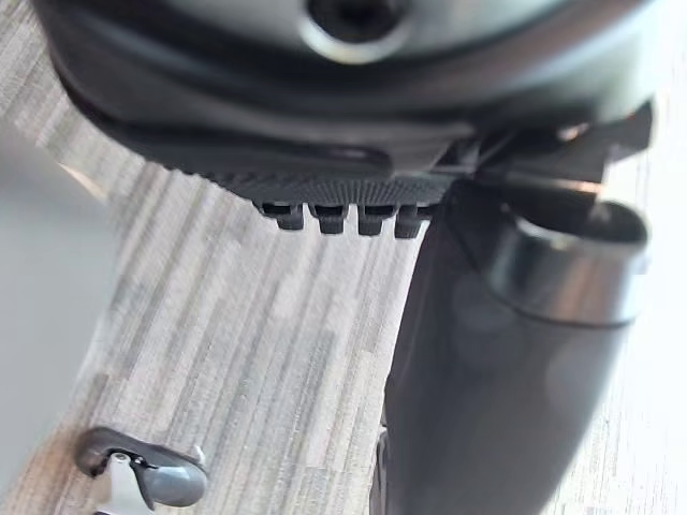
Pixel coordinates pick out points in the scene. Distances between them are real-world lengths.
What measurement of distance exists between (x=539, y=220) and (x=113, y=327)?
647 millimetres

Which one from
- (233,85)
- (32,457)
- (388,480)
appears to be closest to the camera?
(233,85)

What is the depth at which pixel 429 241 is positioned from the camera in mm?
60

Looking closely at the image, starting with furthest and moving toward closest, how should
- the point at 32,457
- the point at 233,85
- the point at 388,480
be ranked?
the point at 32,457 → the point at 388,480 → the point at 233,85

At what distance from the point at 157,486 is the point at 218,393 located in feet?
0.57

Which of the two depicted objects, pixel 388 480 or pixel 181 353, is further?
pixel 181 353

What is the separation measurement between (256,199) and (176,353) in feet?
1.87

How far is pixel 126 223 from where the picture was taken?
53.5 cm

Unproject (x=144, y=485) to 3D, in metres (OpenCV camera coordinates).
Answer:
(-0.354, 0.350, 0.526)

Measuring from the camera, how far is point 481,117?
0.05 meters

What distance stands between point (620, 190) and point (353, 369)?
1.19m

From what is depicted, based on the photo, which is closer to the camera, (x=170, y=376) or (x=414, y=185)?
(x=414, y=185)

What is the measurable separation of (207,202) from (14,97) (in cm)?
32.7

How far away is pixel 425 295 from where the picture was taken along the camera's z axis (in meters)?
0.06

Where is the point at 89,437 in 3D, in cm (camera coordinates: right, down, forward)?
(-42.8, 26.0, 50.4)

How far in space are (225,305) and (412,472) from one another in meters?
0.58

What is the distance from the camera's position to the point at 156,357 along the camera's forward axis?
541 mm

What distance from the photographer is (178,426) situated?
54.8cm

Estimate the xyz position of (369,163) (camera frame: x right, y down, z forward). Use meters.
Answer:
(0.002, -0.019, 0.054)

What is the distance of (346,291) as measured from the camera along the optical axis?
2.192 ft

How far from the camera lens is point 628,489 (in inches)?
42.52

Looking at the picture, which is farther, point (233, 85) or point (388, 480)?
point (388, 480)

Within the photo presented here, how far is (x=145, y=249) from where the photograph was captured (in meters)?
0.54
